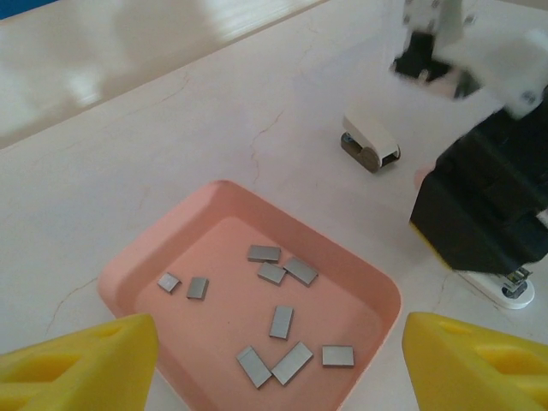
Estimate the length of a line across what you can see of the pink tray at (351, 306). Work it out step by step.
Physical size: about 18.5 cm
Edge pixels: (136, 240), (353, 385)
Size in pixels = sqrt((353 - 136)^2 + (385 - 240)^2) = 261 px
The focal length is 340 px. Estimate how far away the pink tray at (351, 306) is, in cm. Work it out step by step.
Depth = focal length * physical size / size in pixels = 340 * 18.5 / 261 = 24.1 cm
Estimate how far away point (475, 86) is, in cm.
16.5
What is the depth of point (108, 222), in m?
0.333
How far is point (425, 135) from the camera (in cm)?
34.7
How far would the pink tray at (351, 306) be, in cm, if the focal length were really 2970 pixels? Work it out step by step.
Depth = focal length * physical size / size in pixels = 2970 * 18.5 / 261 = 210.5 cm
